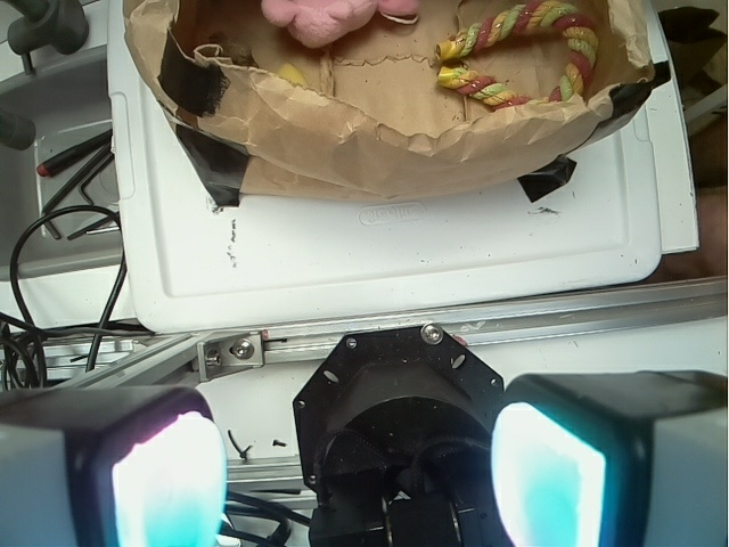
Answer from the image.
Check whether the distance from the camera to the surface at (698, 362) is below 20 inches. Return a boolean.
true

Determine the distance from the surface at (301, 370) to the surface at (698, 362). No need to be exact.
about 13 inches

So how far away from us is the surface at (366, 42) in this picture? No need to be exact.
about 11 inches

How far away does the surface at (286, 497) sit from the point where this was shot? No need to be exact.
about 11 inches

